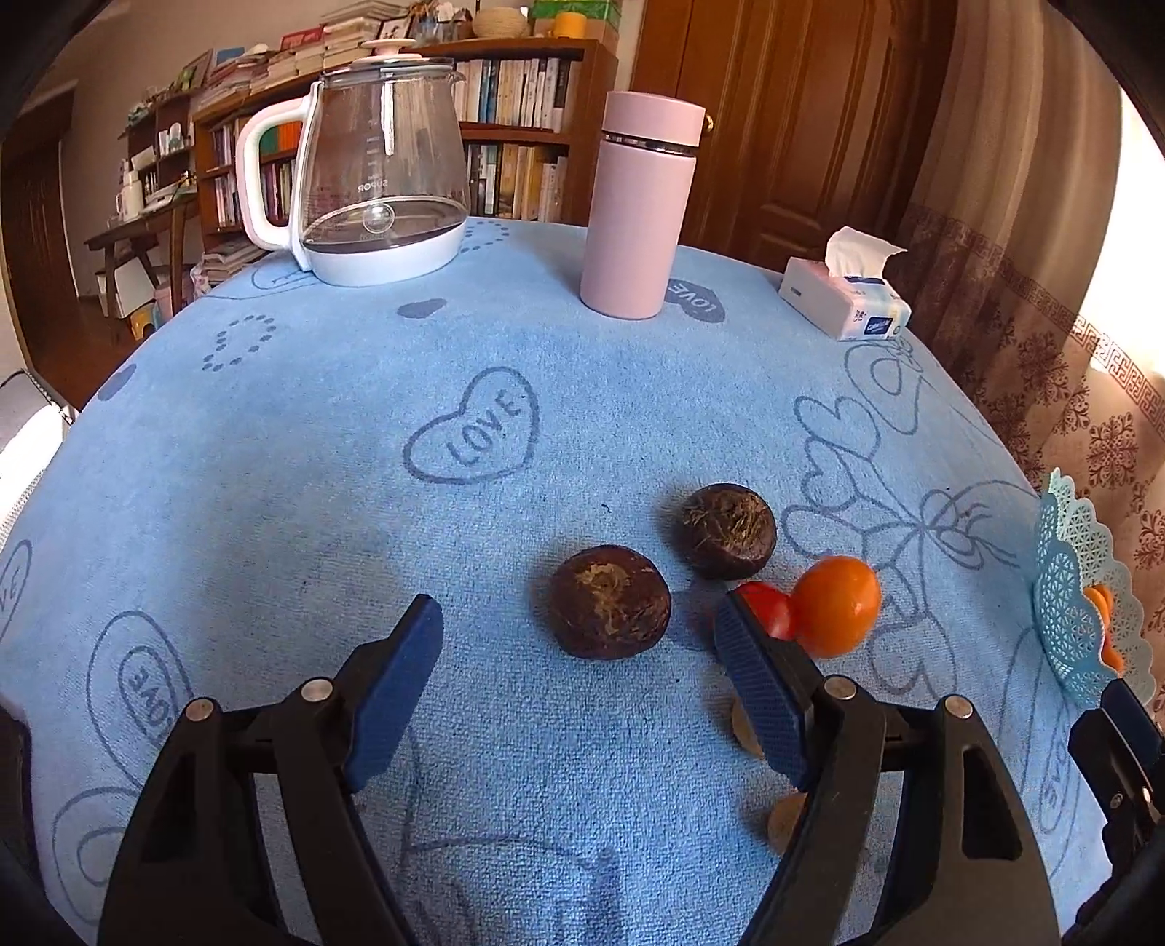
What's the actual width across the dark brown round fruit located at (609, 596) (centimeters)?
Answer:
3.7
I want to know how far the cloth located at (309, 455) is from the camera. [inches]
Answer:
6.9
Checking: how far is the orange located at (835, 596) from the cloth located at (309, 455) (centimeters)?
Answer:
21.6
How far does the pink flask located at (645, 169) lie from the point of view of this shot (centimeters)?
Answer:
22.2
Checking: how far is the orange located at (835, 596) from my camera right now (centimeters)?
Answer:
12.8
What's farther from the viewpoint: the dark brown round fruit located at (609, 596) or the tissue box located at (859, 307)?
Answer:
tissue box
